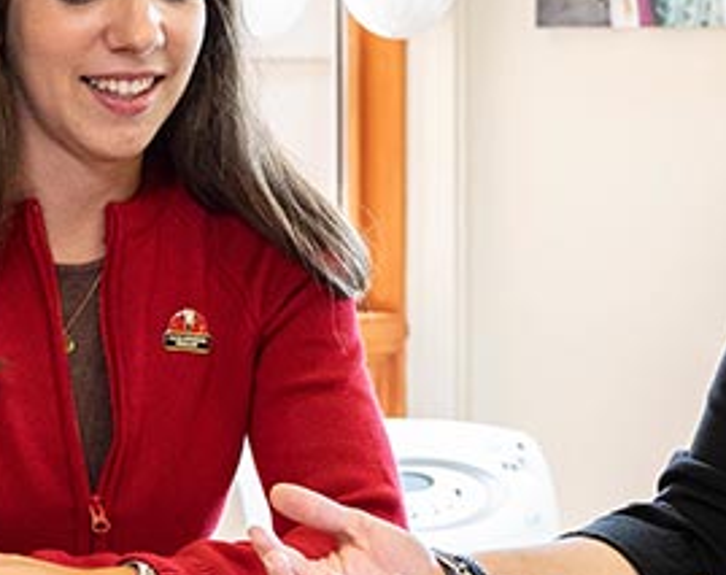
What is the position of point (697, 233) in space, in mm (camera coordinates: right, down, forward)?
(588, -95, 4779)

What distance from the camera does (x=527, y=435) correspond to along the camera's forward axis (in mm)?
4819

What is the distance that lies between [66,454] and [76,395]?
0.28ft

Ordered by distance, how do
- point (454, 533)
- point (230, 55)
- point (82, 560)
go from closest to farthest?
point (82, 560) < point (230, 55) < point (454, 533)

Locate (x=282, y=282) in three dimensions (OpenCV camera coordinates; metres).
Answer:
(-0.07, -0.01, 2.51)

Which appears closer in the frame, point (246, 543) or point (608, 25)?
point (246, 543)

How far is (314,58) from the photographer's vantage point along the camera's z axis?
500cm

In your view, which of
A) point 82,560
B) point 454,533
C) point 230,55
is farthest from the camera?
point 454,533

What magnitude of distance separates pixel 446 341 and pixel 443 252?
162mm

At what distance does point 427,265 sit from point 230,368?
8.30 feet

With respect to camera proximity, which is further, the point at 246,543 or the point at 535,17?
the point at 535,17

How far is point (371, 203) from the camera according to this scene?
505 cm

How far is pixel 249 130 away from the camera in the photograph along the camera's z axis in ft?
8.42

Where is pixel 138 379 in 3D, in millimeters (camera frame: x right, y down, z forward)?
(-197, 81, 2428)

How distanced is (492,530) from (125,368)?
2000 millimetres

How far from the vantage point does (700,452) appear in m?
2.39

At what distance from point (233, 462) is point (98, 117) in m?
0.34

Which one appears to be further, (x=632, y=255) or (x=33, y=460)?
(x=632, y=255)

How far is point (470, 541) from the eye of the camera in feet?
14.2

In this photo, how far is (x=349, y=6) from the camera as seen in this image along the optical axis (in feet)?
15.8

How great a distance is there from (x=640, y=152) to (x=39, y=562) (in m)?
2.85

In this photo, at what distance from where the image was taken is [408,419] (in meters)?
4.82

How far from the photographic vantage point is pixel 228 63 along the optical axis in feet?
8.48
